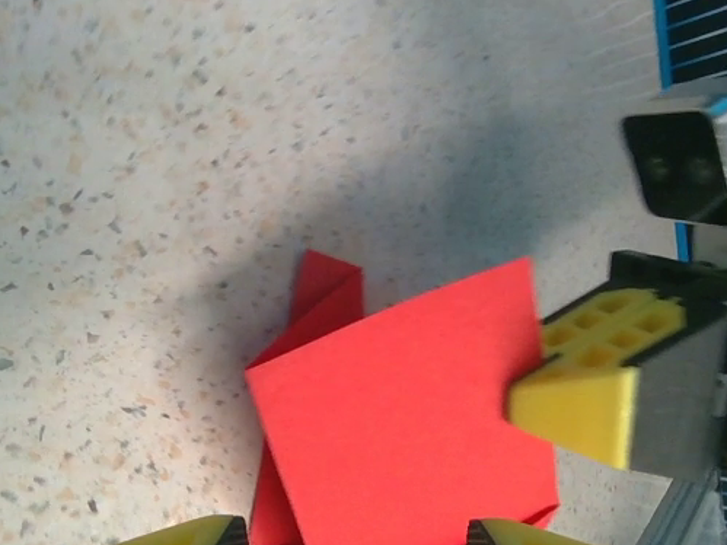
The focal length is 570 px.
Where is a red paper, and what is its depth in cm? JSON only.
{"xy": [394, 446], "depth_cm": 16.8}
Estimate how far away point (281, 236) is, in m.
0.190
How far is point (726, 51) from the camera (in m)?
0.530
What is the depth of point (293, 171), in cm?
19.4
